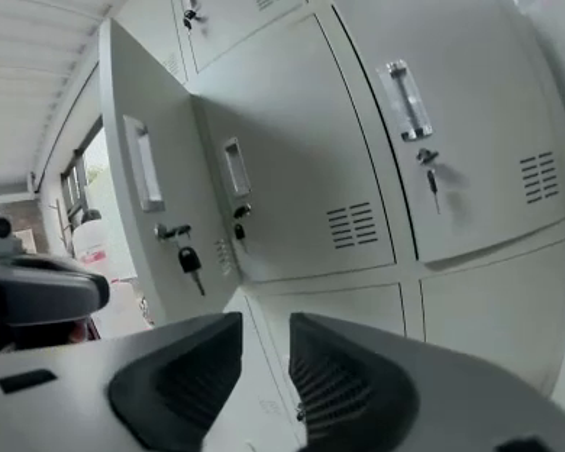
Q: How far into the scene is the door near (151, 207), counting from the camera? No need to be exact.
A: 21 cm
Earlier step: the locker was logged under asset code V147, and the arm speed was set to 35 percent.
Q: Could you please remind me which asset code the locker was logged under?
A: The locker was logged under asset code V147.
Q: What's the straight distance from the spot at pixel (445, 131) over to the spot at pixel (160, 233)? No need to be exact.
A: 37 cm
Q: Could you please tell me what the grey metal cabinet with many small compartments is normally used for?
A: Storing belongings securely
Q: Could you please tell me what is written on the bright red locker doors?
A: The locker doors are pale grey, not red.
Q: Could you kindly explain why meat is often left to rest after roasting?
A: Resting lets the meat hold on to more of its juices when it is sliced.
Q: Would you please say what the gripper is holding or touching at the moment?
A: The gripper does not appear to be holding or touching anything.
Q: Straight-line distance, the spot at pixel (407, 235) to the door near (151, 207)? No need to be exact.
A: 34 cm
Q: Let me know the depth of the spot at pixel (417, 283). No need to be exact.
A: 31 cm
